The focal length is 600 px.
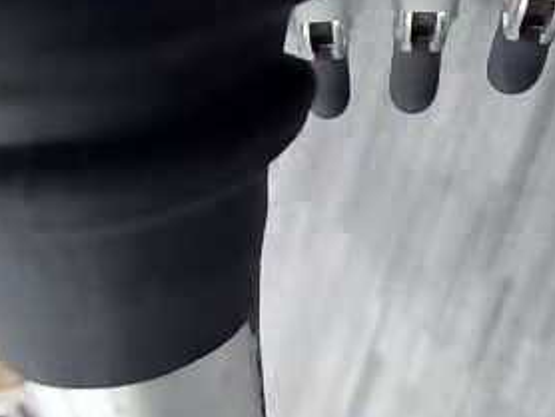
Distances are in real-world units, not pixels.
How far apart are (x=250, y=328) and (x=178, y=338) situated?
0.013 m

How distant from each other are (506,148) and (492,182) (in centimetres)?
4.4

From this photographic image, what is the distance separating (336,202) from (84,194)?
87.3 centimetres

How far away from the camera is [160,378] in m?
0.063

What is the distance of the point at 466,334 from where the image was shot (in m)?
0.736

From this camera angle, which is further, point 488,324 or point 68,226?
point 488,324

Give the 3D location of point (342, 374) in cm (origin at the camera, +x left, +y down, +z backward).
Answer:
(-10.0, 24.8, -88.9)

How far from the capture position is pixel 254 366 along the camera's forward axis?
74mm

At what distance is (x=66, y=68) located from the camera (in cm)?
4.6

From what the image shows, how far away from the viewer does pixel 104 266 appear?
57mm

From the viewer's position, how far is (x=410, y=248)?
0.808 meters

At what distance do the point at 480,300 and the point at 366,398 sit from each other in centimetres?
23.9

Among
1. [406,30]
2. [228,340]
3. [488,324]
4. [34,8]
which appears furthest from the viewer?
[488,324]

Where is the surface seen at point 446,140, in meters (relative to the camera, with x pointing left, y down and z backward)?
(-0.224, -0.091, -0.774)

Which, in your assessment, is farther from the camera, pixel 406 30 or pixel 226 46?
pixel 406 30

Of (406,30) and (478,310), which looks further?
(478,310)

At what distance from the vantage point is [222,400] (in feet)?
0.222

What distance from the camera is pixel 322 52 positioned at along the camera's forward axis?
0.158 metres

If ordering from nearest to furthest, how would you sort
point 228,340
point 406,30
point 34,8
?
point 34,8 → point 228,340 → point 406,30

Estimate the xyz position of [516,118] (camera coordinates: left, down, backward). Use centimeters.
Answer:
(-28.8, -10.9, -70.1)

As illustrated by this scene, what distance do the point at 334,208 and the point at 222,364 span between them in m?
0.859

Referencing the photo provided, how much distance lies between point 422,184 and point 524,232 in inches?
6.34

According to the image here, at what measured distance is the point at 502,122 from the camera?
0.715 metres
